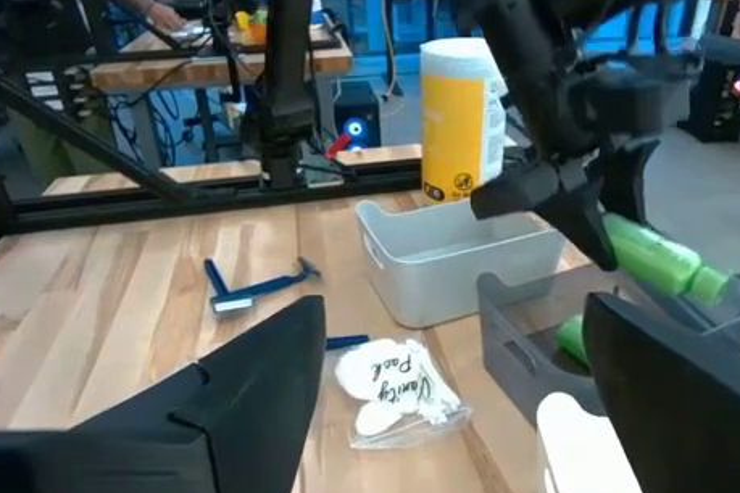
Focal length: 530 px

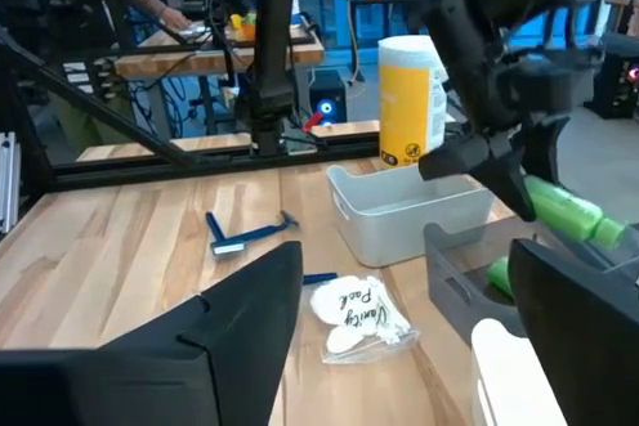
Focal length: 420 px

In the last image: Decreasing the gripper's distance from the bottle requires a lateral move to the right.
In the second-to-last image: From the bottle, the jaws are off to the left as seen in the photo.
